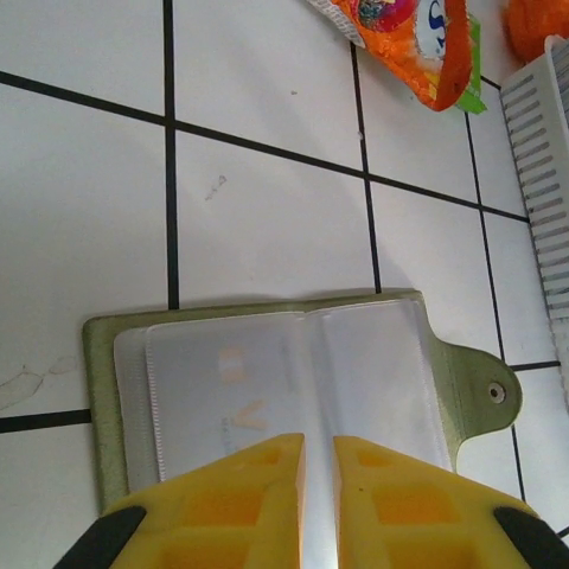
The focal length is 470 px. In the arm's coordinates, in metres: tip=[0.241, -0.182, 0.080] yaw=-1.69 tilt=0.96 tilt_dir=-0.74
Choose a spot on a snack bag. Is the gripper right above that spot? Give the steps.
Snack bag: at (420, 38)
Spot straight below the gripper: (184, 444)
Gap right in the picture ≈ 0.090 m
Gap up in the picture ≈ 0.180 m
Picture right, in the arm's axes = (cos(yaw), sin(yaw)) = (cos(-1.69), sin(-1.69)) = (-0.119, -0.993)
Picture up, in the arm's axes = (-sin(yaw), cos(yaw)) = (0.993, -0.119)
Move = gap right × picture right + gap up × picture up = 0.090 × (-0.119, -0.993) + 0.180 × (0.993, -0.119) = (0.168, -0.111) m
Target = tip + move = (0.241, -0.182) + (0.168, -0.111) = (0.409, -0.293) m
Length of the move = √(0.168² + (-0.111)²) = 0.201 m
Lined up (within 0.02 m)? 0.201 ≥ 0.02, so no
